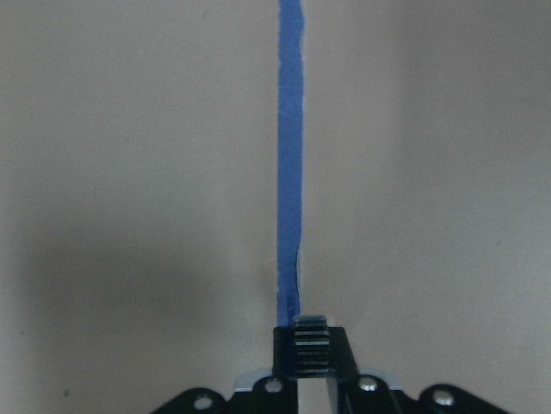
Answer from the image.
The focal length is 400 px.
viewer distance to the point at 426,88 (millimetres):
158
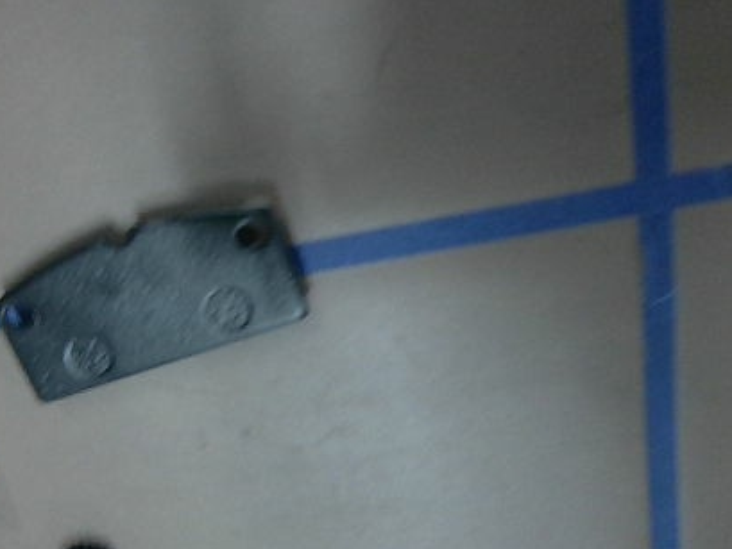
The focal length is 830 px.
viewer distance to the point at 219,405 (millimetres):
261
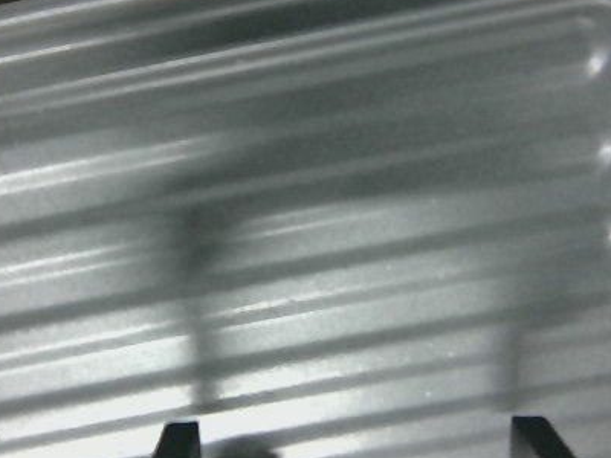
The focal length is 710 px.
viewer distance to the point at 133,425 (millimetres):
168
